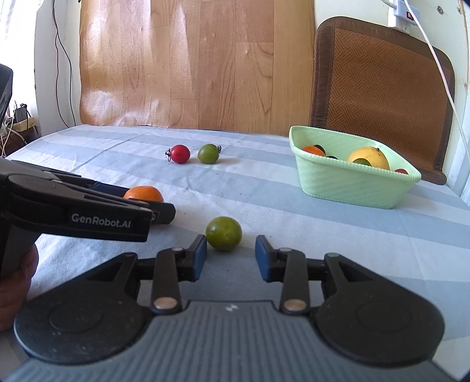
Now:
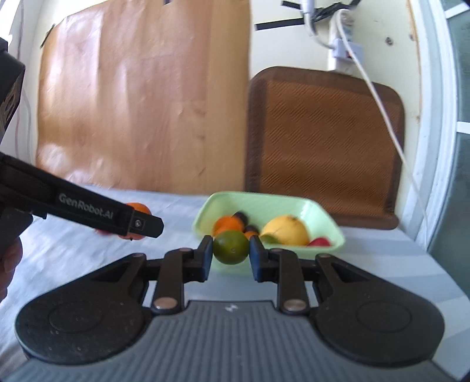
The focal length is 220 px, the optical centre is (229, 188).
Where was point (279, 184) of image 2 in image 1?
[344, 128]
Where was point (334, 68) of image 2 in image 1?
[394, 25]
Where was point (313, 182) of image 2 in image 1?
[374, 129]
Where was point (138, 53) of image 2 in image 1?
out of view
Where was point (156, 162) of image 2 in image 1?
[220, 100]
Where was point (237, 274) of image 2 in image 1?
[330, 198]
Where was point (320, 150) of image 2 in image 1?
[382, 99]
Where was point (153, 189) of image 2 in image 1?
[215, 128]
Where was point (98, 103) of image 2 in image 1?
[154, 45]
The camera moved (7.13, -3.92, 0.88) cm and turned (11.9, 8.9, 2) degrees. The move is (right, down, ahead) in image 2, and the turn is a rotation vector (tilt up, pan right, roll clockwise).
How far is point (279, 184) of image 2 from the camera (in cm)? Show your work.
Same point in image 1: (344, 128)
Lens distortion: too large to triangulate
Depth: about 47.0 cm
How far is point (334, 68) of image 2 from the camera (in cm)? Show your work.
Same point in image 1: (394, 25)
Lens distortion: too large to triangulate
Depth: about 36.1 cm
